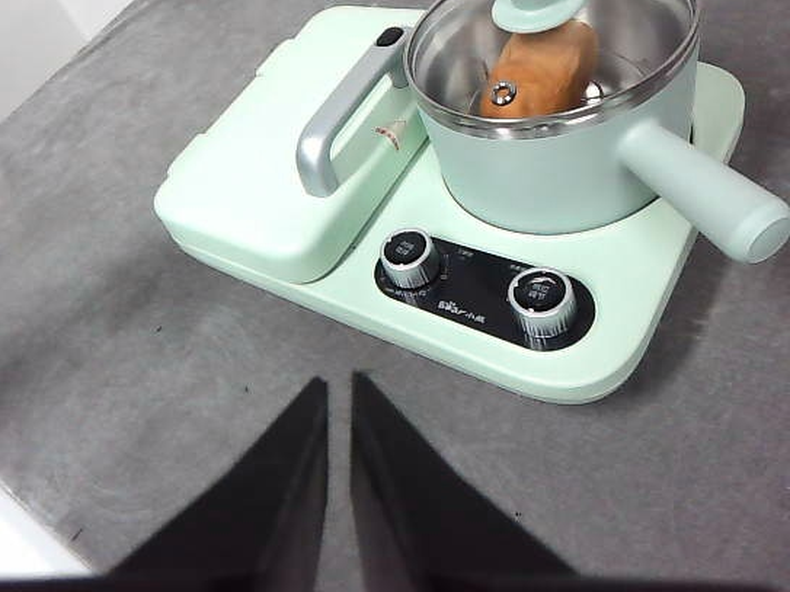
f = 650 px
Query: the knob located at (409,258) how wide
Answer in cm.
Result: 3.2cm
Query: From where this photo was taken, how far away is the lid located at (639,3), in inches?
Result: 14.7in
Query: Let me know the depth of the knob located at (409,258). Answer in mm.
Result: 390mm
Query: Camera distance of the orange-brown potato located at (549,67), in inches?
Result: 14.2in
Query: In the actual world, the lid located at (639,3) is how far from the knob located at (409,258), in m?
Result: 0.194m
